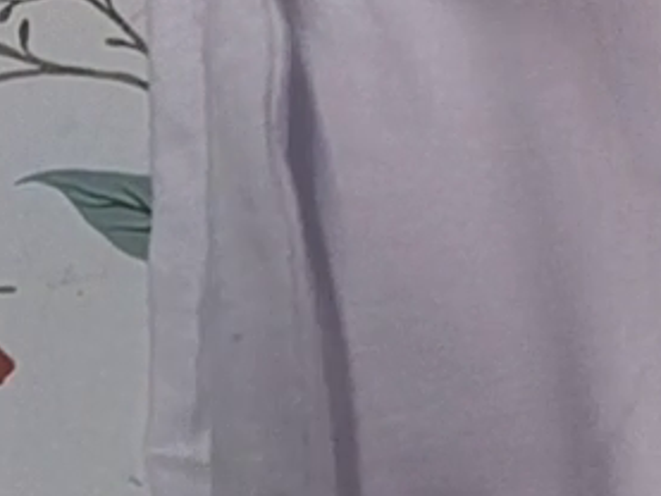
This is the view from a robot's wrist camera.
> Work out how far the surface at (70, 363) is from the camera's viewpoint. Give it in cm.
10.9 cm
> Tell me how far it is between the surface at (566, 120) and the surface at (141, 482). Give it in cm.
9.4 cm
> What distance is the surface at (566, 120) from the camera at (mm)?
141 mm
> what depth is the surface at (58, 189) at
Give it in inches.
4.6 in
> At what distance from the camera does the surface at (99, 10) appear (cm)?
13.1 cm
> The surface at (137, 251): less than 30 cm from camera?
yes
